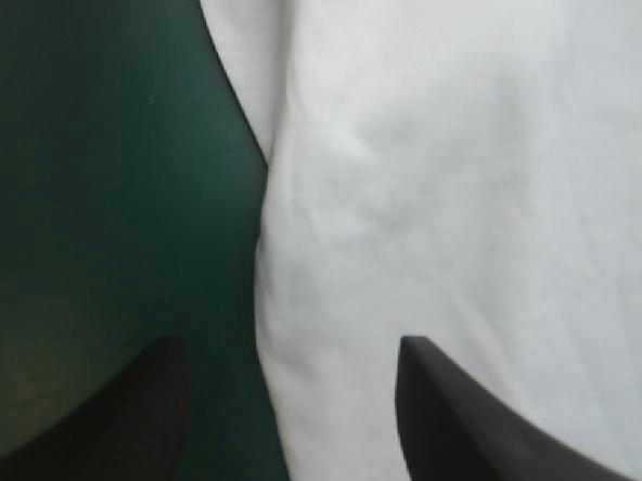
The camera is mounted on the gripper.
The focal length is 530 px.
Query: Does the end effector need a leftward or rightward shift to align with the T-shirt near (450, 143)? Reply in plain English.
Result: For alignment with the T-shirt, the direction of travel is right.
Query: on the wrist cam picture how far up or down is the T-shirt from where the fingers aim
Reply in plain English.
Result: The TCP, moving up or down in the tool frame to center on the T-shirt, needs to go 3.3 cm up.
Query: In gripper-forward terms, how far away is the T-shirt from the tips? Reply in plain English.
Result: Moving straight along its axis, the tool tip reaches the level of the T-shirt after 9.2 cm.
